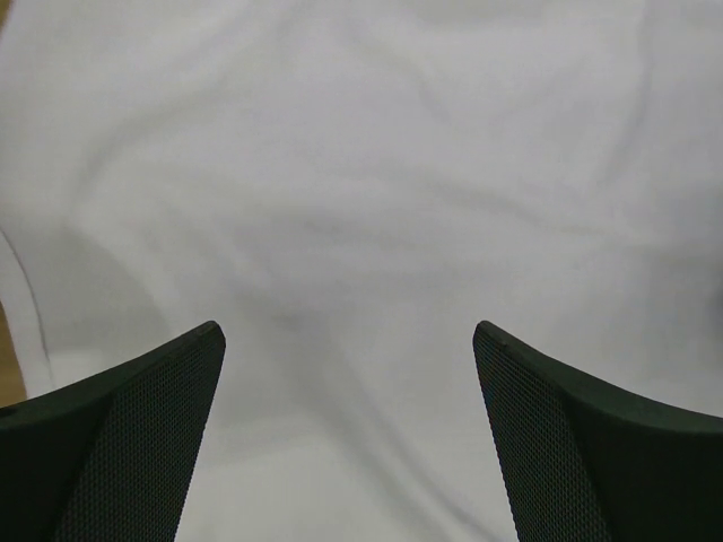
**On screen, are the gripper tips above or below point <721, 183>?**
below

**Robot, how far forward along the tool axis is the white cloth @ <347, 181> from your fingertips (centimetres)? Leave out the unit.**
10.8

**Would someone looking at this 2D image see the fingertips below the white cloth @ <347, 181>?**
yes

